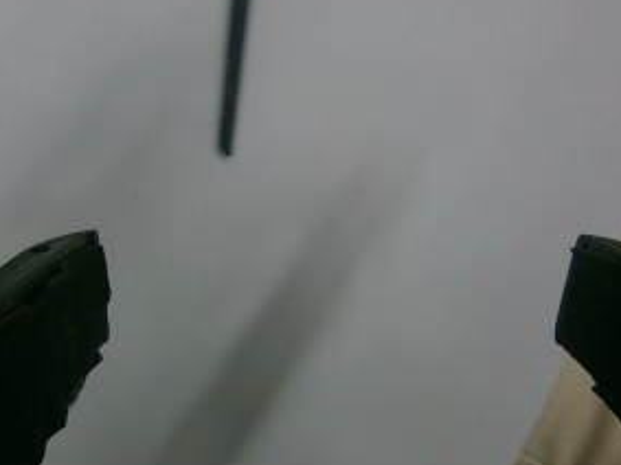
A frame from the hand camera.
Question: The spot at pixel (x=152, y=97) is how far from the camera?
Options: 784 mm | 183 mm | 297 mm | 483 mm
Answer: 183 mm

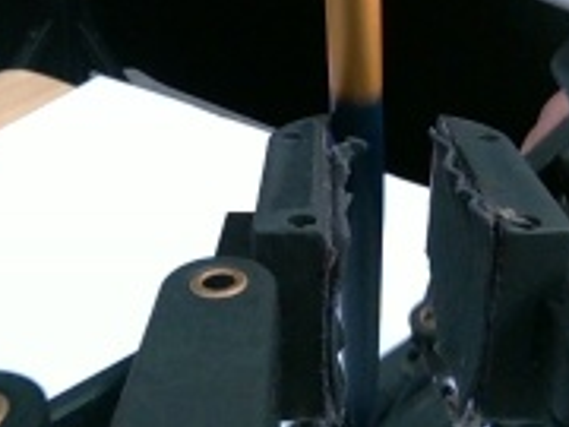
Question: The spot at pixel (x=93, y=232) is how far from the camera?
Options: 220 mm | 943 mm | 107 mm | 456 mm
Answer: 456 mm

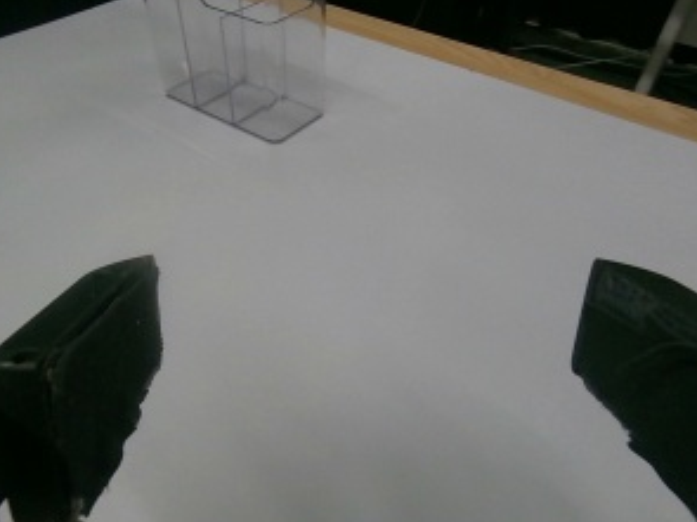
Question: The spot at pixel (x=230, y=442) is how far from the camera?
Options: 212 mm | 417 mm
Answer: 212 mm

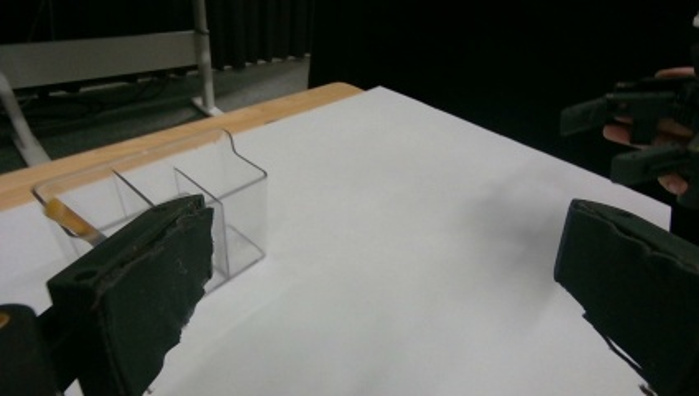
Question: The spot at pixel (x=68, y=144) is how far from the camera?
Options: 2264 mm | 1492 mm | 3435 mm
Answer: 1492 mm

